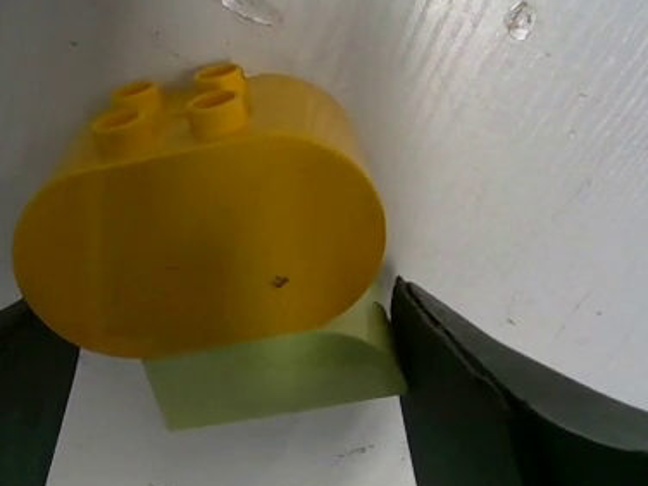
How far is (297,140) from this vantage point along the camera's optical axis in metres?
0.09

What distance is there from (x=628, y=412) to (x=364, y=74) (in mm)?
77

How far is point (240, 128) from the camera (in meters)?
0.09

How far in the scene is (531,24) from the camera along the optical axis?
129mm

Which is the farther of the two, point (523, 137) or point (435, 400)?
point (523, 137)

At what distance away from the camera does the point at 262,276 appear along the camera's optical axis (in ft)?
0.32

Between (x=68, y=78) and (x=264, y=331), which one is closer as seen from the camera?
(x=264, y=331)

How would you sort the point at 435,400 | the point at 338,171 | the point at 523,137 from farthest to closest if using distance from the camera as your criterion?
the point at 523,137 → the point at 435,400 → the point at 338,171

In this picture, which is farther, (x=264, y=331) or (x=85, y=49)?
(x=85, y=49)

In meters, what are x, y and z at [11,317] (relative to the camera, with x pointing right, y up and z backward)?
(-0.053, -0.013, -0.111)

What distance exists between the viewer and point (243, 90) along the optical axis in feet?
0.36

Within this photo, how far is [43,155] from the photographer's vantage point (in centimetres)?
13.3

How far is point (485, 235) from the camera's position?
0.15 m

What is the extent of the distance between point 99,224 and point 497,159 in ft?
0.28

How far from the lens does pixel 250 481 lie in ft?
0.62

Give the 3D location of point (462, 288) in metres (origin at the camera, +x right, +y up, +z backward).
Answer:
(0.032, -0.010, -0.159)

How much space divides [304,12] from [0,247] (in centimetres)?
8.3

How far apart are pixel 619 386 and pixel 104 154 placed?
5.72 inches

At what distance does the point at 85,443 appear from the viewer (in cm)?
17.6

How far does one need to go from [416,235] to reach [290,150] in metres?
0.07

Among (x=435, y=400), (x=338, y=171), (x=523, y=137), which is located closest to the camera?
(x=338, y=171)

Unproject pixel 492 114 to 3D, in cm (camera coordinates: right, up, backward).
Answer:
(3.3, 2.6, -13.8)

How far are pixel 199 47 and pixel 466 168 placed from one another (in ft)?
0.20
